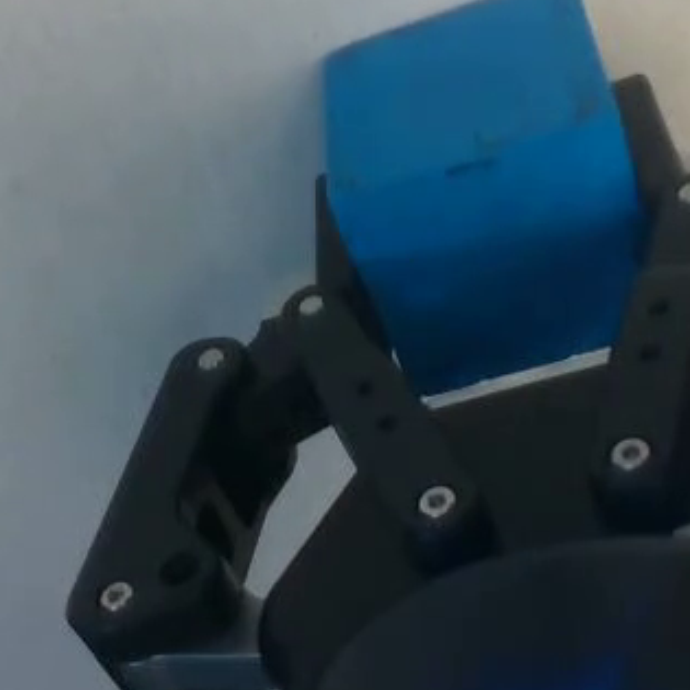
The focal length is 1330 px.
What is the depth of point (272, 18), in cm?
25.2
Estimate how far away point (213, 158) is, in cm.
27.2
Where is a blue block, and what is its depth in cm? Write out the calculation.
Position in the image: (483, 178)
Opposite edges: (344, 238), (625, 144)
Apparent size = √((625 − 344)² + (238 − 144)²) = 296 px
Real size ≈ 4.7 cm
Depth = focal length × real size / apparent size = 1330 × 4.7 / 296 = 21.1 cm
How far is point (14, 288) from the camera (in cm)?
29.1
